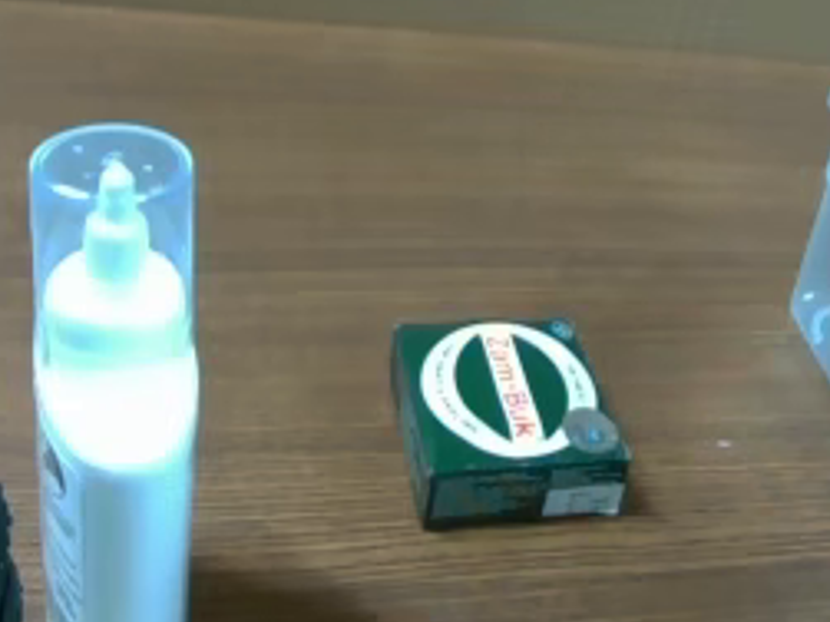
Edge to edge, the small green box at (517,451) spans 6.2 cm.
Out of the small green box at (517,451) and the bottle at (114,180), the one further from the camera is the small green box.
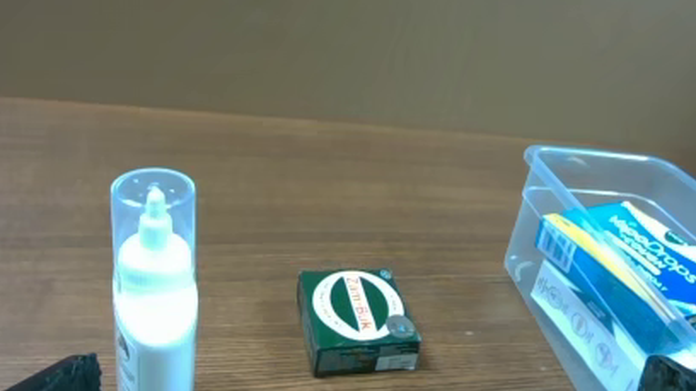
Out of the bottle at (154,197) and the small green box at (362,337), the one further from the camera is the small green box.
